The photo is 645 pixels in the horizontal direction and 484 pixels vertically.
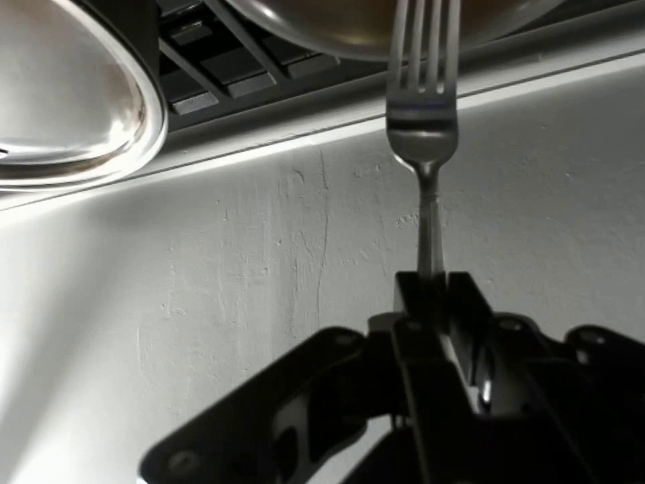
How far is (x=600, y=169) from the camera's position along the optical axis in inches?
13.80

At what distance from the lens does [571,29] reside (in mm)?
372

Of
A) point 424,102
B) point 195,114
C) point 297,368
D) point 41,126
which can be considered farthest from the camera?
point 195,114

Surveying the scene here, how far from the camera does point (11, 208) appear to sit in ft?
2.10

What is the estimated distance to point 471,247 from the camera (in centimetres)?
37.5

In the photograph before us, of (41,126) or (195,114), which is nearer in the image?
(41,126)

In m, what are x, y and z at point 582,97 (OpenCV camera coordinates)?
(0.201, -0.111, 0.371)

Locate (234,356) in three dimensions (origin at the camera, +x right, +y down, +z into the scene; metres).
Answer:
(-0.077, 0.101, 0.439)

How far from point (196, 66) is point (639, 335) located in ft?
1.15

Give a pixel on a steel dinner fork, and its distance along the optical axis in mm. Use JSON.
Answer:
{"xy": [422, 140], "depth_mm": 175}

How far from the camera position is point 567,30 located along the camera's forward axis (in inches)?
14.70

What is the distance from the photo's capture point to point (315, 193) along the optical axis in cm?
45.1

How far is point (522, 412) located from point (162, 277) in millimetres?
448

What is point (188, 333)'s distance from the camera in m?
0.47

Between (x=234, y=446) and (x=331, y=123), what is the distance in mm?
394

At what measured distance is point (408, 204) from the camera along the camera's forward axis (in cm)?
40.8

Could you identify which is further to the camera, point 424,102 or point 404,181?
point 404,181

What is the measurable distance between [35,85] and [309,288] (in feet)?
0.88
